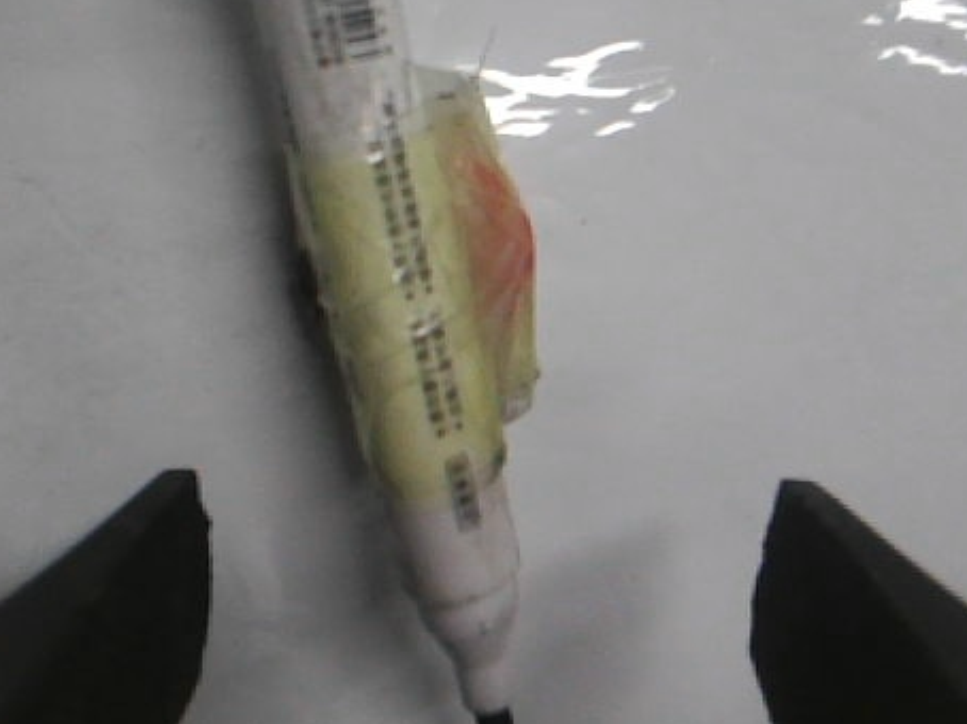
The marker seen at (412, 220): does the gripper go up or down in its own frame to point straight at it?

up

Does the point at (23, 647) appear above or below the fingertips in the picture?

below

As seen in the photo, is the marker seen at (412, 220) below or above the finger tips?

above

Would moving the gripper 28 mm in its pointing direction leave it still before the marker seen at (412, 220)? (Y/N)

N

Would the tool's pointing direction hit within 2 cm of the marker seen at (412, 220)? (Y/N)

N

